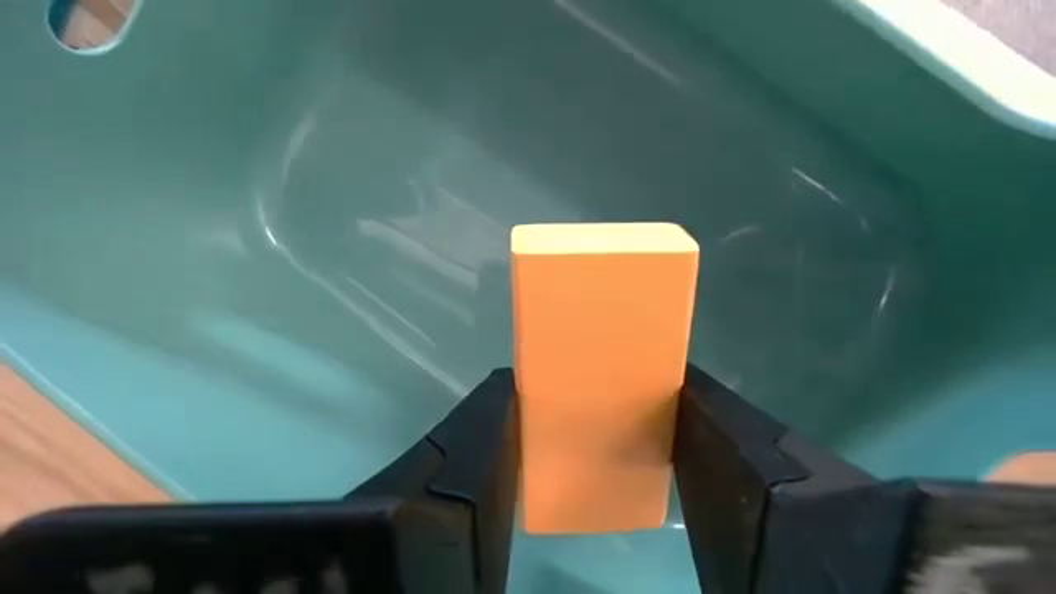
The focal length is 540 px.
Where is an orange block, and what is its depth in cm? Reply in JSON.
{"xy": [603, 274], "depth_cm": 8.8}
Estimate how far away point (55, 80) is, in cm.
10.8
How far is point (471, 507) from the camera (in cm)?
6.1
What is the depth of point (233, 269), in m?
0.154
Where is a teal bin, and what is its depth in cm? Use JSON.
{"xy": [281, 162], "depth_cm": 16.5}
